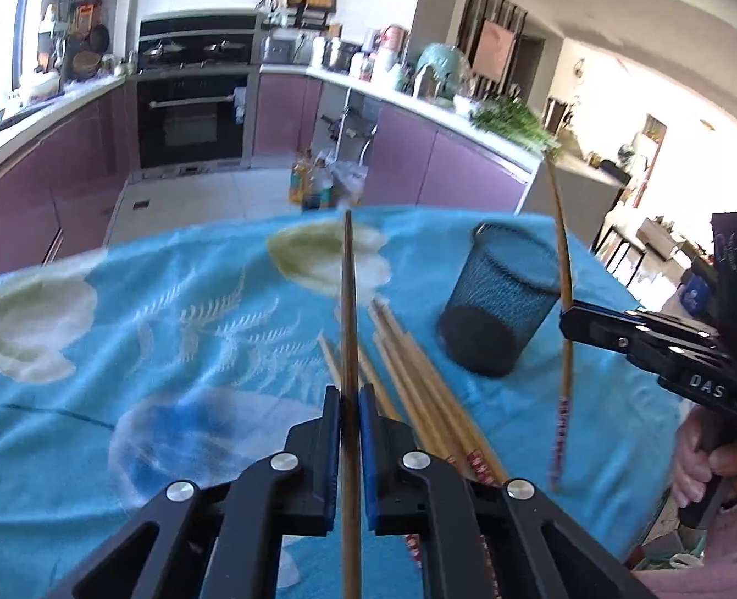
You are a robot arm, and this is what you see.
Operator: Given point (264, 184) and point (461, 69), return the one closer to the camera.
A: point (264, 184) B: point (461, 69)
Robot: B
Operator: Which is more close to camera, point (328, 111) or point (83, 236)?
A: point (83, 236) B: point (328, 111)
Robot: A
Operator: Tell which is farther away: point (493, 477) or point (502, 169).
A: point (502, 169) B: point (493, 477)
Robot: A
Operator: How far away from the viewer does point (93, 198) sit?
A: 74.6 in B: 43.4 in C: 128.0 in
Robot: B
